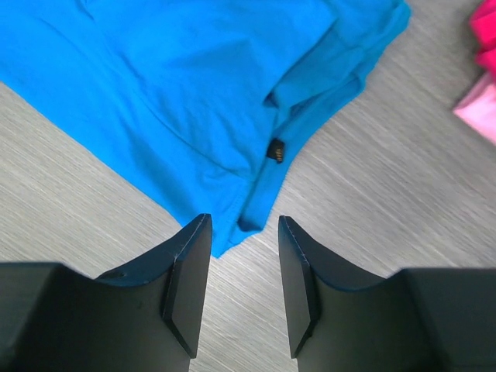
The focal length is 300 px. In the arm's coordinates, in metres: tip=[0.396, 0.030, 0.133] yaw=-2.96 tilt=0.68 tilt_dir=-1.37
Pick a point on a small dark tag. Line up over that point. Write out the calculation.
Small dark tag: pixel (273, 149)
Spot straight below the gripper: (247, 184)
Error right in the image: about 0.020 m
Error up in the image: about 0.027 m
Image right, in the arm's axes = (cos(yaw), sin(yaw)) = (cos(-2.96), sin(-2.96)) = (-0.984, -0.181)
Image up, in the arm's axes = (-sin(yaw), cos(yaw)) = (0.181, -0.984)
Move = error right * image right + error up * image up = 0.020 * (-0.984, -0.181) + 0.027 * (0.181, -0.984) = (-0.015, -0.030) m
Target = tip + move = (0.396, 0.030) + (-0.015, -0.030) = (0.381, 0.000) m
Distance to move = sqrt((-0.015)^2 + (-0.030)^2) = 0.034 m
Lined up already (within 0.02 m)? 0.034 >= 0.02, so no
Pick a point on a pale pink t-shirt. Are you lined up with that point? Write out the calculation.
Pale pink t-shirt: pixel (477, 105)
Spot straight below the gripper: (247, 184)
Error right in the image: about 0.172 m
Error up in the image: about 0.063 m
Image right, in the arm's axes = (cos(yaw), sin(yaw)) = (cos(-2.96), sin(-2.96)) = (-0.984, -0.181)
Image up, in the arm's axes = (-sin(yaw), cos(yaw)) = (0.181, -0.984)
Move = error right * image right + error up * image up = 0.172 * (-0.984, -0.181) + 0.063 * (0.181, -0.984) = (-0.158, -0.093) m
Target = tip + move = (0.396, 0.030) + (-0.158, -0.093) = (0.238, -0.063) m
Distance to move = sqrt((-0.158)^2 + (-0.093)^2) = 0.183 m
Lined up (within 0.02 m)? 0.183 >= 0.02, so no
